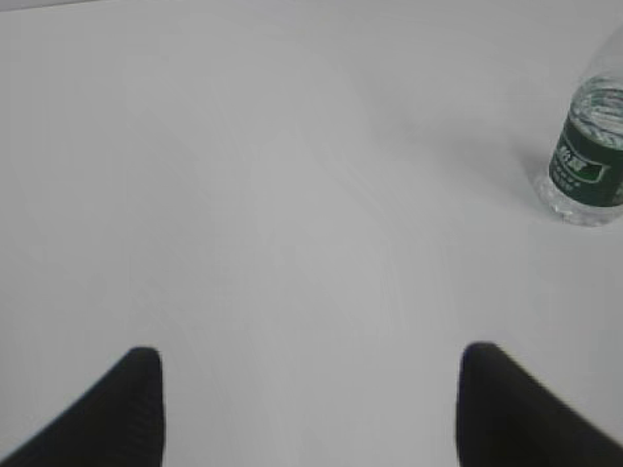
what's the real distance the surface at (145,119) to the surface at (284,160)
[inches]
Somewhere around 5.3 inches.
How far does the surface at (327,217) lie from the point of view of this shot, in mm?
I'd estimate 480 millimeters.
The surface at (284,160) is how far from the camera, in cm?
Close to 52.0 centimeters.
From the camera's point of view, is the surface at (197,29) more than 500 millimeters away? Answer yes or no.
Yes.
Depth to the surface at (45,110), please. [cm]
It's about 57.1 centimeters away.
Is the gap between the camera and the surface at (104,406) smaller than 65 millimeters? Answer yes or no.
No.
